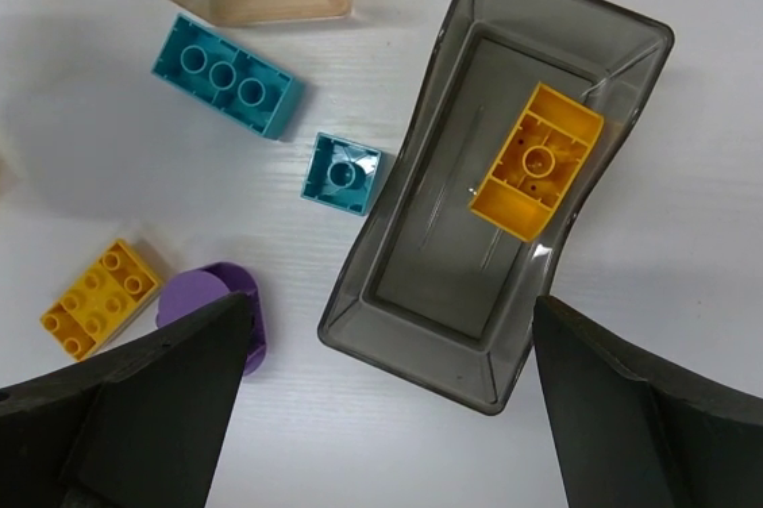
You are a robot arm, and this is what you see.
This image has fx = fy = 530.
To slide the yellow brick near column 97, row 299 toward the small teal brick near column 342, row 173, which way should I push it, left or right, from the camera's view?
Right.

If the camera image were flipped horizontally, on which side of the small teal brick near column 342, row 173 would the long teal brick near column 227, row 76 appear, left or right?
Right.

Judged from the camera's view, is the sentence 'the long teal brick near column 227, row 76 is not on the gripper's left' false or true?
False.

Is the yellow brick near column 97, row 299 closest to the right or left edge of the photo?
Left.

